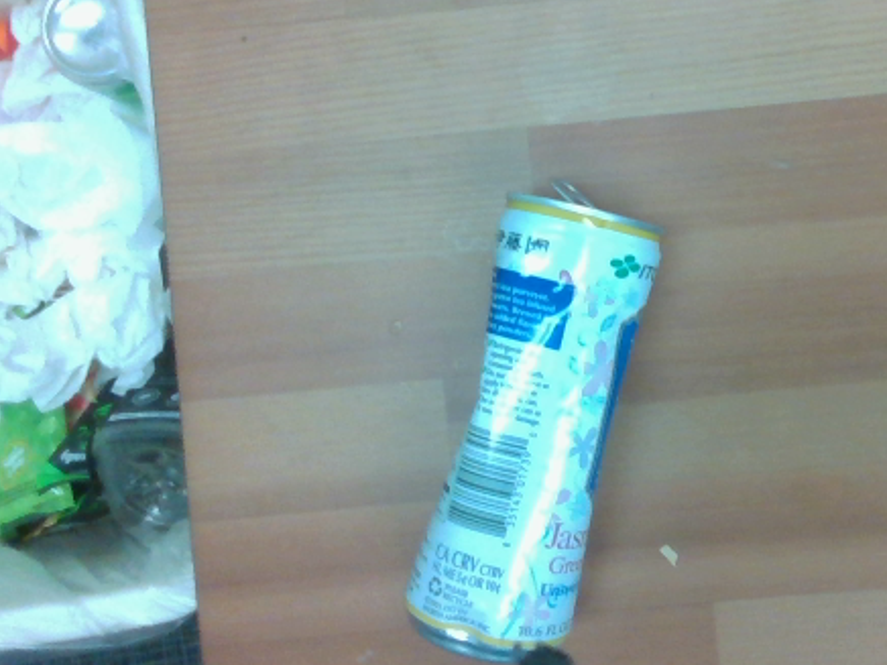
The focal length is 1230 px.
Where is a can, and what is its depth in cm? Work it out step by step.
Location: (538, 440)
Endpoints: (477, 655), (590, 202)
Apparent span = sqrt((590 - 477)^2 + (655 - 202)^2) = 467 px
Actual span ≈ 14.1 cm
Depth = focal length * actual span / apparent span = 1230 * 14.1 / 467 = 37.1 cm
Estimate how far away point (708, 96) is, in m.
0.419
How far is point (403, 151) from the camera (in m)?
0.423
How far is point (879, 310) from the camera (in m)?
0.419
